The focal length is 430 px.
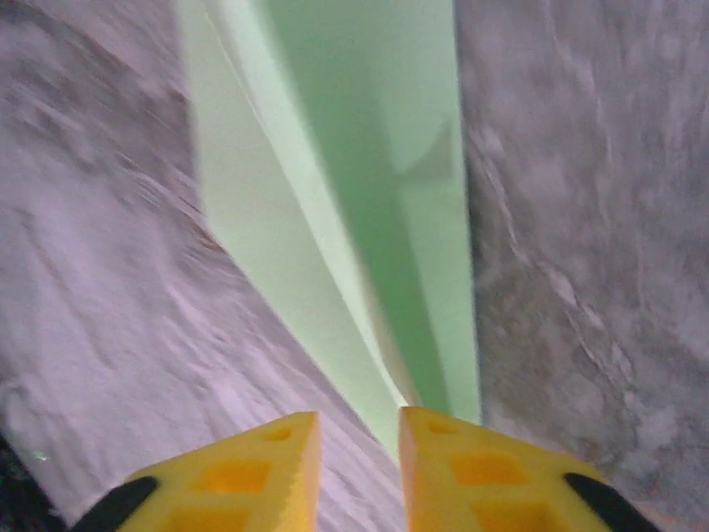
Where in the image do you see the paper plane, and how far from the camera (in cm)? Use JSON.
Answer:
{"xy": [366, 166], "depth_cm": 11.0}

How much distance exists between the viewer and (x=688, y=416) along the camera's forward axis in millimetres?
80

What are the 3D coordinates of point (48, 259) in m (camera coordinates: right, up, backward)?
(-0.177, 0.004, -0.246)

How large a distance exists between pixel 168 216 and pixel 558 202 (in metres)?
0.139

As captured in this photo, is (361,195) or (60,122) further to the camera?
(60,122)

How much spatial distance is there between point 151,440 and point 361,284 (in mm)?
159

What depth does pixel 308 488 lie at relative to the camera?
82mm

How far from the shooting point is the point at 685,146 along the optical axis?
0.073 m

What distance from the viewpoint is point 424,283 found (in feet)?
0.345

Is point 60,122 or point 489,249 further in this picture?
point 60,122

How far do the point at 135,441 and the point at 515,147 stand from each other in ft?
0.746

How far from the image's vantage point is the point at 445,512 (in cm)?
5.6

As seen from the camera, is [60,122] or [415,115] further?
[60,122]

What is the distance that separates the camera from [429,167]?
100mm

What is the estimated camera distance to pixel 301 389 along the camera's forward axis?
0.140 meters

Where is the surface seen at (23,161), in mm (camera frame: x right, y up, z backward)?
(-188, 59, -242)

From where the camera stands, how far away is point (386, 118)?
10.5cm

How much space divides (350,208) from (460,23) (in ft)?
0.162
